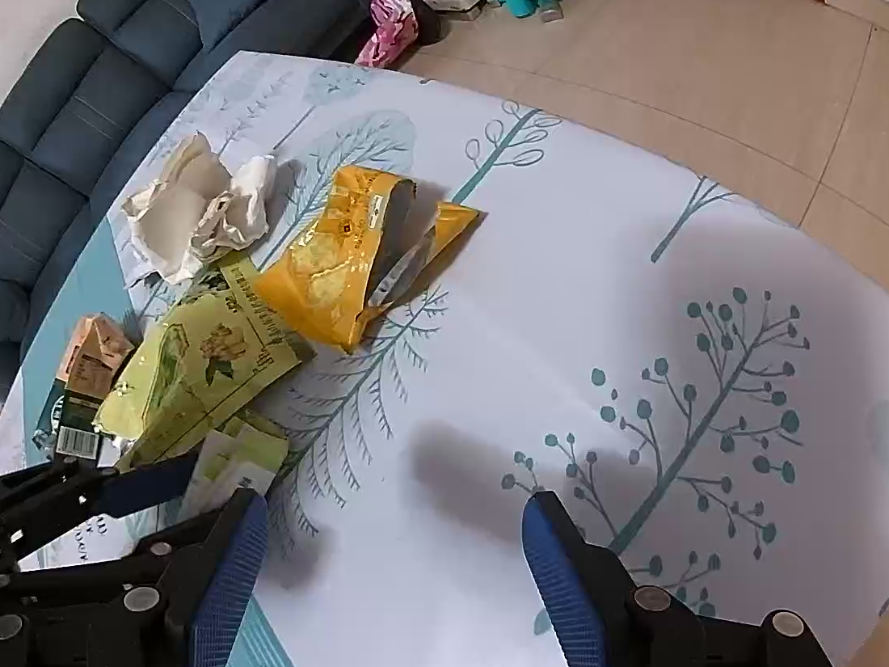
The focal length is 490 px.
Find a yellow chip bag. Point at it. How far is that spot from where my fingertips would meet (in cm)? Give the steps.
Where the fingertips would meet: pixel (396, 514), depth ≈ 12.9 cm
Yellow chip bag: pixel (346, 270), depth ≈ 22.2 cm
Forward = object depth − fingertip depth = 22.2 − 12.9 = 9.3 cm
Right of the fingertips ≈ -2.2 cm
Down from the fingertips ≈ -8.6 cm
Distance = √(forward² + right² + down²) = √(9.3² + (-2.2)² + (-8.6)²) = 12.9 cm
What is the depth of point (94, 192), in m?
1.793
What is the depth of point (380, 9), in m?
1.434
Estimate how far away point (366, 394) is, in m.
0.221
